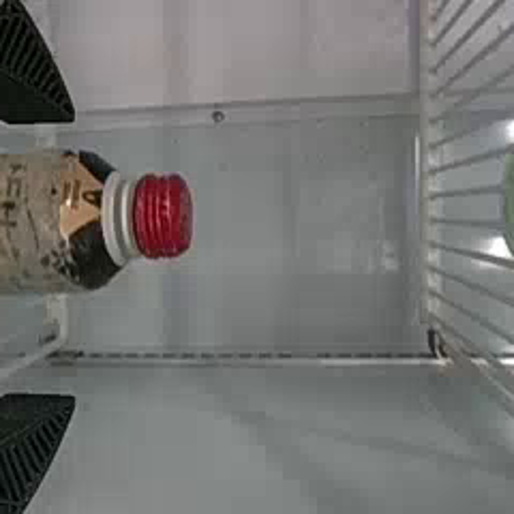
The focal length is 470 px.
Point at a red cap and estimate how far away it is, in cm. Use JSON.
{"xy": [161, 208], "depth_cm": 19.3}
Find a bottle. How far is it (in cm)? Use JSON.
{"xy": [33, 221], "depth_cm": 18.4}
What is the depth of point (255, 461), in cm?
20.0
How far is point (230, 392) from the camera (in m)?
0.280
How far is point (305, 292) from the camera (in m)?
0.356
